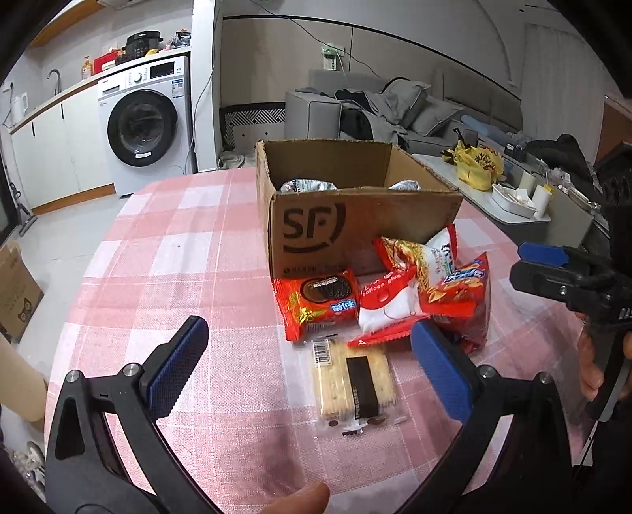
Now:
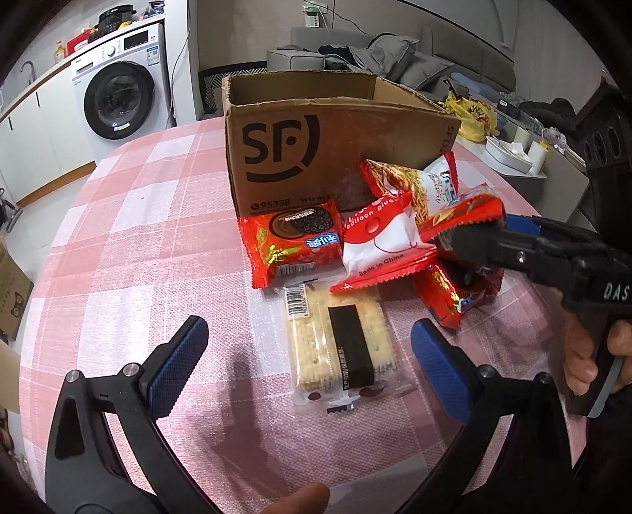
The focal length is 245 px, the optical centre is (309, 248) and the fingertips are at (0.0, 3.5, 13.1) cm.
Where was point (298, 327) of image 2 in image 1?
[323, 372]
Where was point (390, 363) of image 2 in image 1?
[391, 400]
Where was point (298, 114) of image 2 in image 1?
[330, 202]
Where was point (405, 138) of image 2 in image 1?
[414, 217]
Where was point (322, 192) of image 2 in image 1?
[342, 261]
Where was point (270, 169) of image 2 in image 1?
[303, 243]
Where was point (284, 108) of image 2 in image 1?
[319, 197]
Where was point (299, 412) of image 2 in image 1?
[320, 435]
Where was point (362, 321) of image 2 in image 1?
[371, 368]
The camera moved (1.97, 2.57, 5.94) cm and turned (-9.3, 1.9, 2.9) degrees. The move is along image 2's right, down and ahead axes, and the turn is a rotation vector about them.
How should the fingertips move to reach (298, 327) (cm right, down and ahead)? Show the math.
Match in image 1: (323, 372)
Lens distortion: too large to triangulate
Depth: about 17.5 cm
Right of the camera: about -0.8 cm
Down from the camera: about 5.9 cm
From the fingertips = (right, down, depth) - fingertips = (-0.8, 5.9, 17.5) - (0.0, 3.5, 13.1) = (-0.8, 2.4, 4.4) cm
Is that point where the fingertips would close? no
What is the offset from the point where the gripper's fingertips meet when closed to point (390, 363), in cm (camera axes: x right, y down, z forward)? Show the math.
Match in image 1: (391, 400)
Lens distortion: too large to triangulate
Depth: about 16.0 cm
Right of the camera: about 6.0 cm
Down from the camera: about 8.5 cm
From the fingertips = (right, down, depth) - fingertips = (6.0, 8.5, 16.0) - (0.0, 3.5, 13.1) = (6.0, 5.0, 2.9) cm
Is that point where the fingertips would close? no
